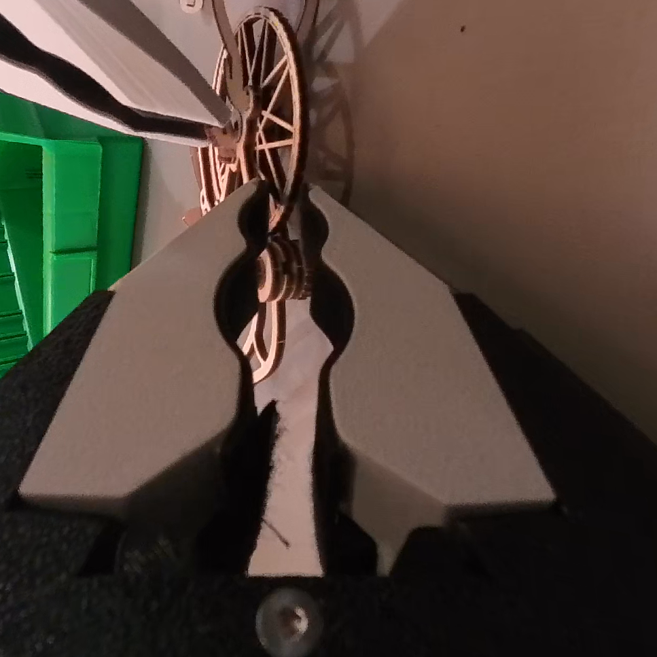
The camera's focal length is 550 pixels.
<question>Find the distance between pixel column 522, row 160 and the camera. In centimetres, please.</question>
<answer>About 10.0 cm.</answer>
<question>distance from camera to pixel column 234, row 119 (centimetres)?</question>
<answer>That's 15.4 cm.</answer>
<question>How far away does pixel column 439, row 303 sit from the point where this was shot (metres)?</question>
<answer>0.096 m, roughly.</answer>
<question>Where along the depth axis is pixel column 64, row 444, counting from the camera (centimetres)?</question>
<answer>Roughly 7.0 cm.</answer>
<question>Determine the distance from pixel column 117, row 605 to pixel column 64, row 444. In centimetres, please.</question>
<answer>Looks like 2.4 cm.</answer>
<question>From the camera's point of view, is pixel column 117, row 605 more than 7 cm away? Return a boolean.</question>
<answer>False</answer>
